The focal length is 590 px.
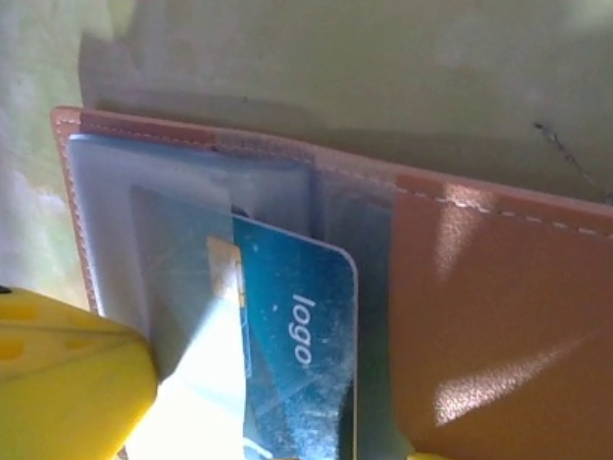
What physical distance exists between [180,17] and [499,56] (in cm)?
6.4

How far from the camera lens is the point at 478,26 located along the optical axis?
70 millimetres

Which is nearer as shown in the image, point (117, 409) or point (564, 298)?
point (564, 298)

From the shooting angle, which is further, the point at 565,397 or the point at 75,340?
the point at 75,340

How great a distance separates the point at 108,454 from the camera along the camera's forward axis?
0.369 feet

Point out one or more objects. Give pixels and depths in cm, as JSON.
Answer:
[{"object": "blue credit card", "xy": [297, 345], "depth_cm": 8.9}]

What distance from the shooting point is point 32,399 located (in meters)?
0.099

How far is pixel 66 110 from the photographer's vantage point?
0.481ft

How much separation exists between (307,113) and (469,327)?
0.042 metres

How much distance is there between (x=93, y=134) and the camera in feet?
0.420

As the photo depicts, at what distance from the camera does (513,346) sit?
0.072 meters

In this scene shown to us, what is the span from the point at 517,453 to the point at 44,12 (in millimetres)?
141

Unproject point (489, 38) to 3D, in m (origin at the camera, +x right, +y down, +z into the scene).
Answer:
(0.022, -0.023, 0.069)

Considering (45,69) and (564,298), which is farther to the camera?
(45,69)

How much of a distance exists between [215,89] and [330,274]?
0.046 m

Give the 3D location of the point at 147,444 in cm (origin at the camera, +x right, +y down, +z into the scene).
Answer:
(-3.9, 5.3, 14.4)

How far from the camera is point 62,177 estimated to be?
0.543 ft

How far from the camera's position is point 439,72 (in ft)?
0.246
